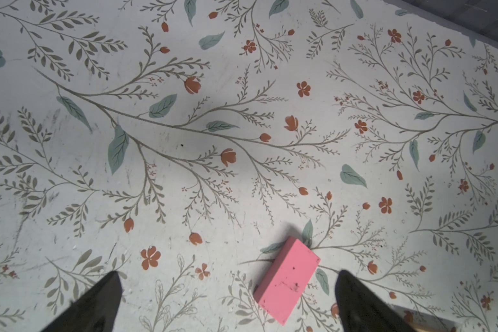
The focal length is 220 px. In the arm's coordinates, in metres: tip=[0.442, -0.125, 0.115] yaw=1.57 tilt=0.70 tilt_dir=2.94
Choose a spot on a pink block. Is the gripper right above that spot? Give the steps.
Pink block: pixel (286, 282)
Spot straight below the gripper: (207, 247)
Error right in the picture ≈ 0.065 m
Error up in the picture ≈ -0.026 m
Picture right, in the arm's axes = (cos(yaw), sin(yaw)) = (cos(1.57), sin(1.57)) = (0.001, 1.000)
Picture up, in the arm's axes = (-sin(yaw), cos(yaw)) = (-1.000, 0.001)
Move = error right × picture right + error up × picture up = 0.065 × (0.001, 1.000) + (-0.026) × (-1.000, 0.001) = (0.026, 0.065) m
New position = tip + move = (0.442, -0.125) + (0.026, 0.065) = (0.468, -0.060) m
Length of the move = √(0.026² + 0.065²) = 0.070 m
Lined up (within 0.02 m)? 0.070 ≥ 0.02, so no
